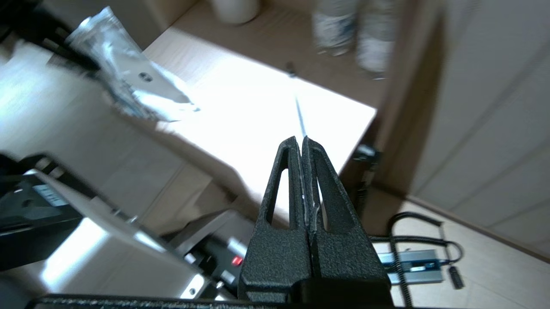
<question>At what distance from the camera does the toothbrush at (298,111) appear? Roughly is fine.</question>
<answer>436 millimeters.</answer>
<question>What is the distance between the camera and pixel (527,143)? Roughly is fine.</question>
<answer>650 millimeters.</answer>
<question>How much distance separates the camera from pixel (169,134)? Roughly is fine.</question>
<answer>471 millimeters.</answer>
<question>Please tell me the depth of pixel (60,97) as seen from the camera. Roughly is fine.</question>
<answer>1606 millimeters.</answer>
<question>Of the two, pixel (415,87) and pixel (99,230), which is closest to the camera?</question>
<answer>Pixel (99,230).</answer>
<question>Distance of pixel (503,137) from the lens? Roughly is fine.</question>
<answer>673 millimeters.</answer>
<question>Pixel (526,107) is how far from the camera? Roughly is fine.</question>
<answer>578 millimeters.</answer>
